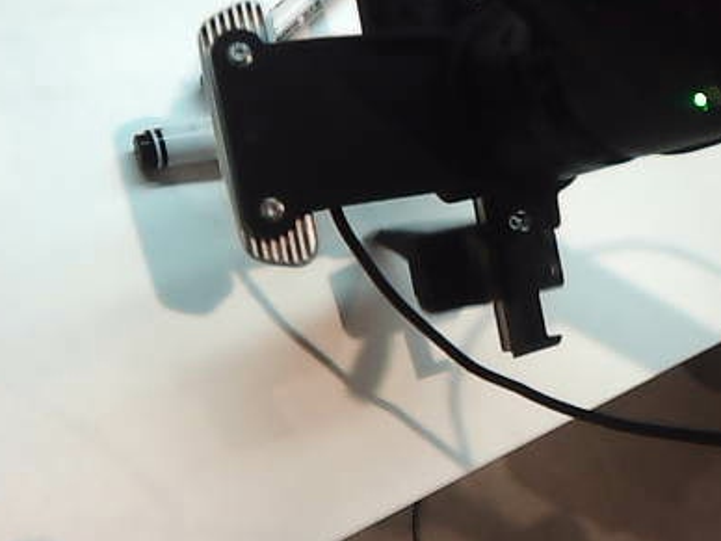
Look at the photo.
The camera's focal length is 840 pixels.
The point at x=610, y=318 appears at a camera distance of 41.8 cm.
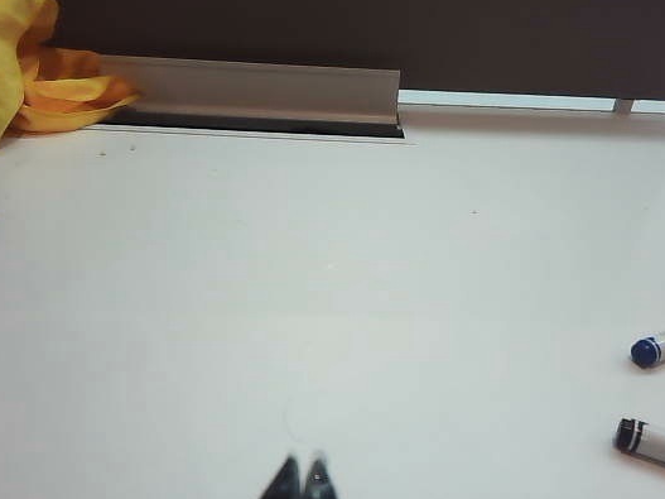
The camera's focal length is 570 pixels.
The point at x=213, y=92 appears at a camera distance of 73.2 cm.
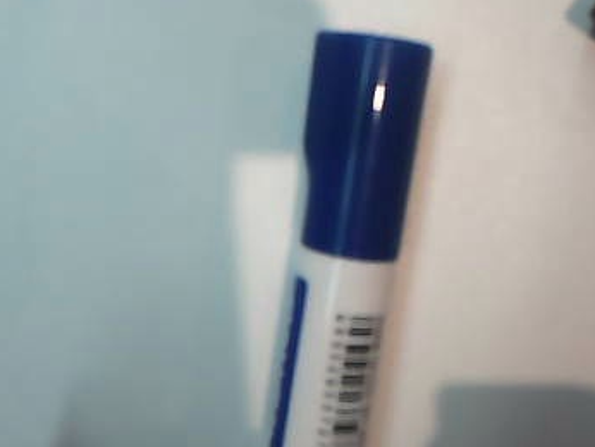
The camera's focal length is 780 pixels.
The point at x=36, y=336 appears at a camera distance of 12.7 cm.
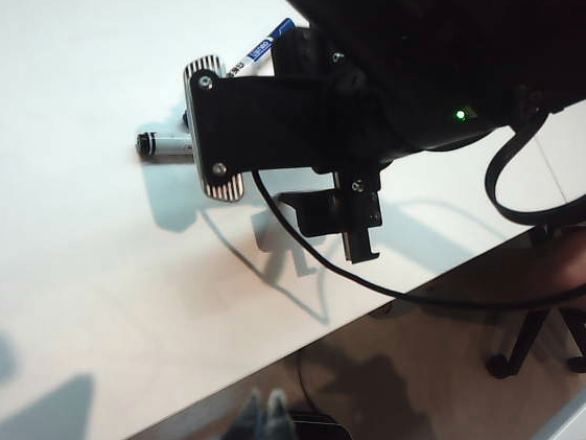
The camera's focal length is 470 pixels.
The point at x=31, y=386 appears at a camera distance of 27.2 cm.
